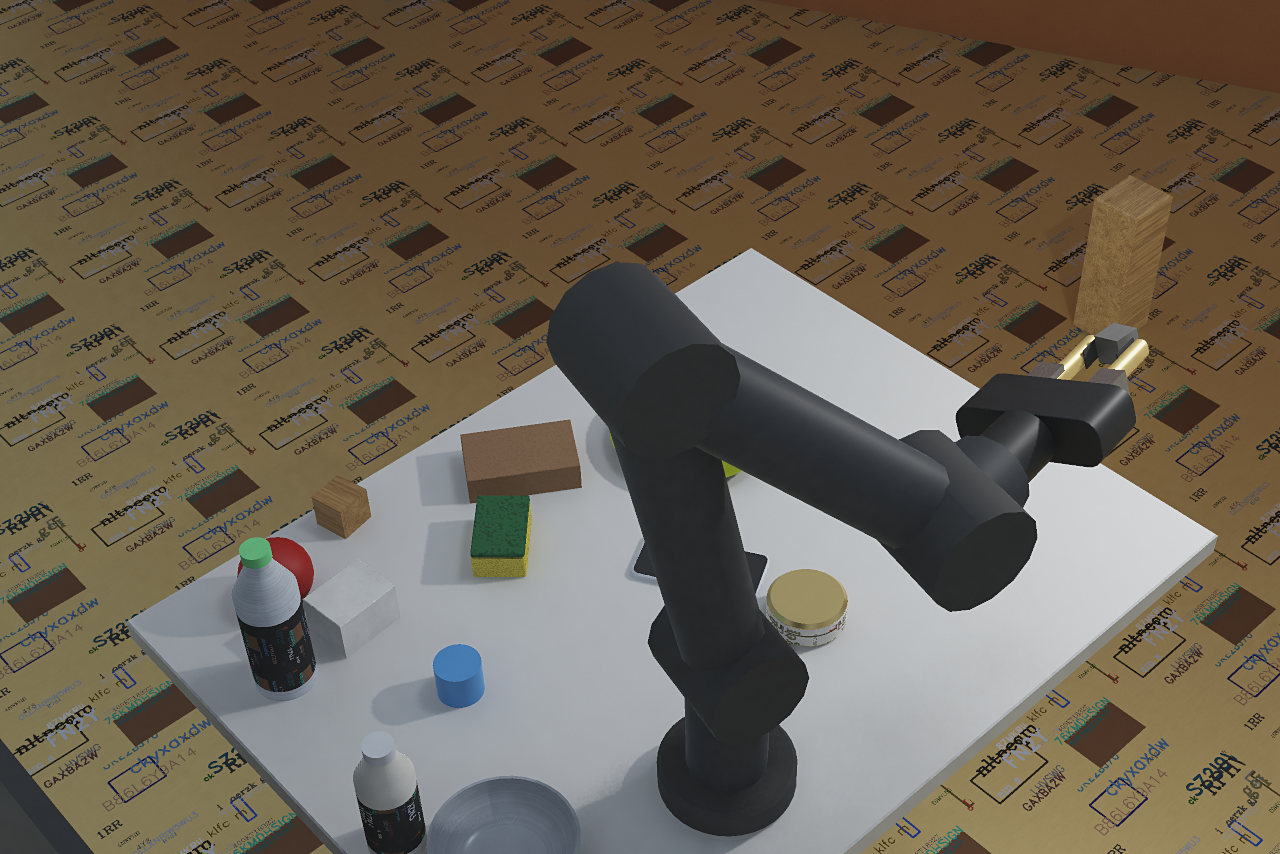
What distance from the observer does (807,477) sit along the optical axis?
4.624 ft

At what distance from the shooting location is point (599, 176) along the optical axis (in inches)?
154.40

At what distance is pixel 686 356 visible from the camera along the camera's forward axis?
131.0 cm

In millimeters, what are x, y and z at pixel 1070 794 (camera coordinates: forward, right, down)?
(2722, 640, 546)

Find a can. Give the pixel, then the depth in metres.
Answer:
(807, 607), 1.906 metres

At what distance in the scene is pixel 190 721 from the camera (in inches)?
112.99

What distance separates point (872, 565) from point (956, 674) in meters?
0.170

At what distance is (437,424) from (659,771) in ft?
5.507

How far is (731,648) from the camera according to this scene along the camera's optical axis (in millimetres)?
1590

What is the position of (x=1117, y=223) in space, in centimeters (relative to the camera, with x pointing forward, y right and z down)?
(329.6, 86.0, -36.6)

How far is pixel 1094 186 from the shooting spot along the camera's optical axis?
3.843 meters

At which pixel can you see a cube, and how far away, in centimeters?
(1113, 341), 166.8 centimeters

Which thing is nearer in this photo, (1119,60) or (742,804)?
(742,804)

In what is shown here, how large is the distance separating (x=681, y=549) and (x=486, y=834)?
1.421ft

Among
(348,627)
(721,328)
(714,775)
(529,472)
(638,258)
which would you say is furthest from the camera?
(638,258)

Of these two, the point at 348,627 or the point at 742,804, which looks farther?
the point at 348,627

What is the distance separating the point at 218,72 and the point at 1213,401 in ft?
7.767

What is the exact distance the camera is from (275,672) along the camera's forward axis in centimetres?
184.8

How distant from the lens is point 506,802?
176.0cm
